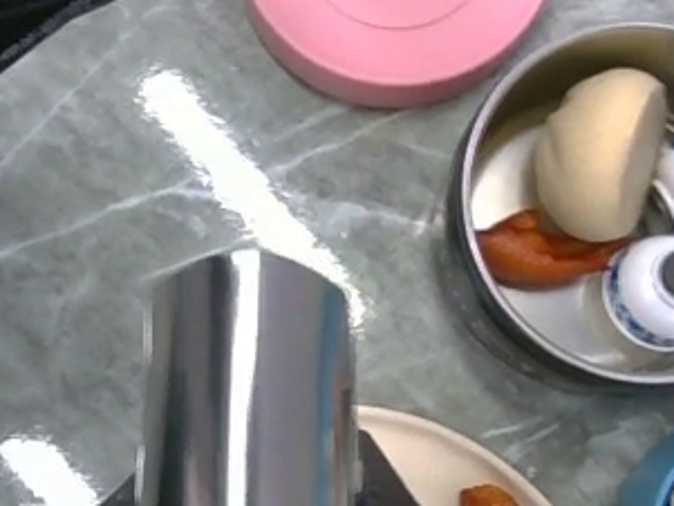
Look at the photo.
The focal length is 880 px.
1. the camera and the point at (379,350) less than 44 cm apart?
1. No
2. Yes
2. Yes
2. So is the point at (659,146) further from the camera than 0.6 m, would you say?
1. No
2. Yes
1. No
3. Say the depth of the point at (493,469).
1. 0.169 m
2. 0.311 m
2. 0.311 m
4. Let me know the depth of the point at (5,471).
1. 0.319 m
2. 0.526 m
1. 0.319 m
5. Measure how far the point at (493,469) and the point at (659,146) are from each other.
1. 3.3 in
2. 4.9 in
2. 4.9 in
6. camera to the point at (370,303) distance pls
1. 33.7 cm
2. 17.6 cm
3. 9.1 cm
1. 33.7 cm
